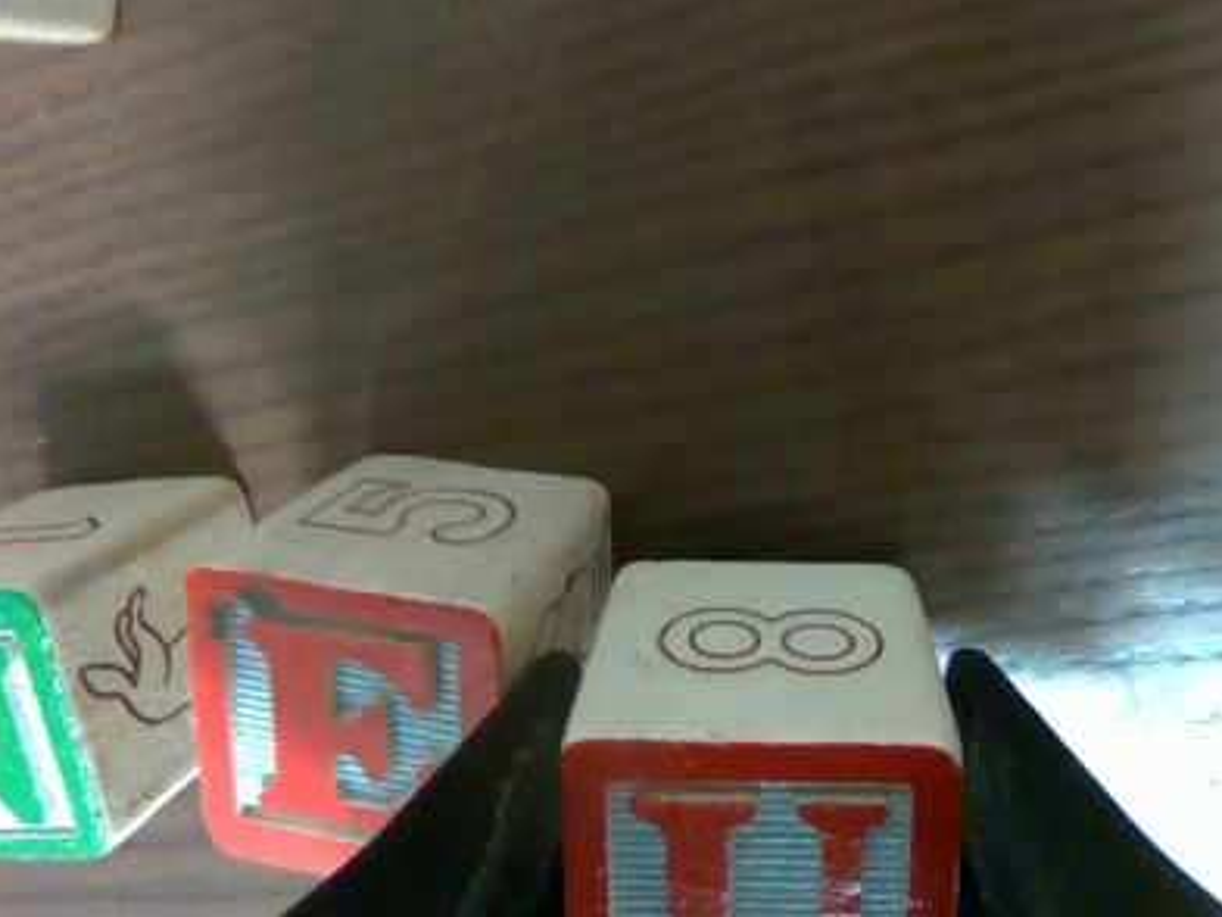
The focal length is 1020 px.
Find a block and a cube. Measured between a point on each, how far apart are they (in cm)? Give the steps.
Block: pixel (759, 743), depth ≈ 7.2 cm
Cube: pixel (419, 575), depth ≈ 9.1 cm
Difference in the image plane ≈ 3.1 cm
Depth difference = 9.1 - 7.2 = 1.9 cm
Total distance = √(difference in the image plane² + depth difference²) = √(3.1² + 1.9²) = 3.6 cm
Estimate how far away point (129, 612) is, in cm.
10.2
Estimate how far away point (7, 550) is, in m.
0.102
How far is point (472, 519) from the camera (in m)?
0.102
